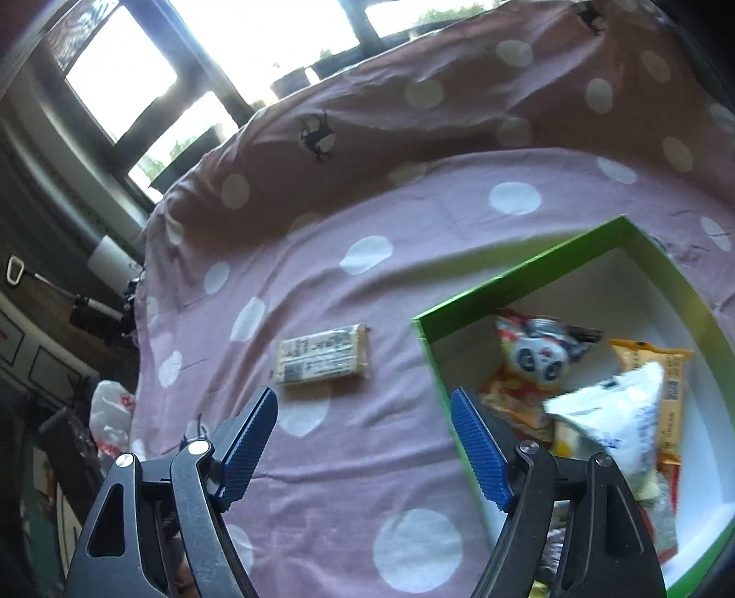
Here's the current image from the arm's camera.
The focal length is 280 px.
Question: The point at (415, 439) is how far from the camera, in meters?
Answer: 0.210 meters.

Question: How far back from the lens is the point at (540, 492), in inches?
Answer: 2.0 inches.

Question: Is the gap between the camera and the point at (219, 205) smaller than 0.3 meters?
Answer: No.

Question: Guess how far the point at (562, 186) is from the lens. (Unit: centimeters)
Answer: 27.2 centimeters.

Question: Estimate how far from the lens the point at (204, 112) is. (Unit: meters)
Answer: 0.805 meters.

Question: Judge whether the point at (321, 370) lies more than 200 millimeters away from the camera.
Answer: Yes.

